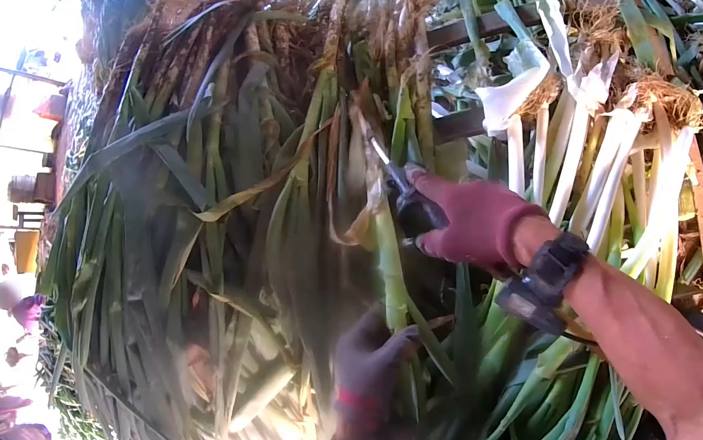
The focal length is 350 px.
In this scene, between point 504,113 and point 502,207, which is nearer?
point 502,207

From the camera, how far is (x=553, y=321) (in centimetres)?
25.8

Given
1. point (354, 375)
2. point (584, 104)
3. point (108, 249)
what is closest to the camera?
point (354, 375)

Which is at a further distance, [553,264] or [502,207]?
[502,207]

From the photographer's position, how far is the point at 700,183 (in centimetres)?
29.7

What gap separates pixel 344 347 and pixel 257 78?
424 millimetres

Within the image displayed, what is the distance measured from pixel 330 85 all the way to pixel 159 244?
36.0cm

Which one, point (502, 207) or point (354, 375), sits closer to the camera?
point (502, 207)

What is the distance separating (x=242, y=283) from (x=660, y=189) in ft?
1.918

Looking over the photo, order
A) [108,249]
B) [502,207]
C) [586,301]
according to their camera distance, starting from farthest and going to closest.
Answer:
[108,249]
[502,207]
[586,301]

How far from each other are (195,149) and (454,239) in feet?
1.319

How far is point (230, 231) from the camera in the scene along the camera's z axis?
0.503 m

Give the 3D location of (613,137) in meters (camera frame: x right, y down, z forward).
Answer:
(0.325, -0.110, 0.346)

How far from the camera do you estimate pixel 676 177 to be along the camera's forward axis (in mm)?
298

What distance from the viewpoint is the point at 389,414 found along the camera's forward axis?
0.321 metres

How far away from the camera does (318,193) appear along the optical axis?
1.552 ft

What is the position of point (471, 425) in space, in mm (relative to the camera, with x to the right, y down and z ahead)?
(136, 248, 353)

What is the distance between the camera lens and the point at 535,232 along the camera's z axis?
255 millimetres

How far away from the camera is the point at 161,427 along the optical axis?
1.423ft

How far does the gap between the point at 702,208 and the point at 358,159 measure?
0.493 metres

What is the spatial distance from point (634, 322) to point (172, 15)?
2583 millimetres

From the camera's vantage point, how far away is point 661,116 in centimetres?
32.1

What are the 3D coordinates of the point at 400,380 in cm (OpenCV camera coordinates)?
(4.7, 16.6, 33.5)
